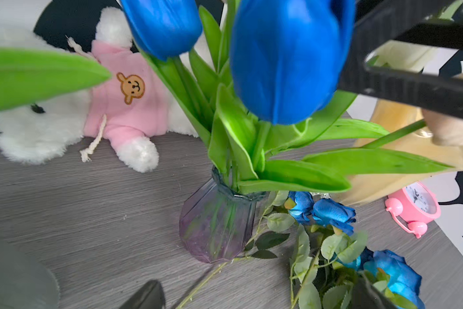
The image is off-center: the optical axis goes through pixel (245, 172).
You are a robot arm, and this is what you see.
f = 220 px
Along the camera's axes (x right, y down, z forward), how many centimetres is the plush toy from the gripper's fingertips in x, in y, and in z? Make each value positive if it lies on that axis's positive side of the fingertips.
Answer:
-17.2, -12.4, 21.2
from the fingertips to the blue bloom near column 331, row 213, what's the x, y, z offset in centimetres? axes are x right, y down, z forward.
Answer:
11.5, 1.3, 22.7
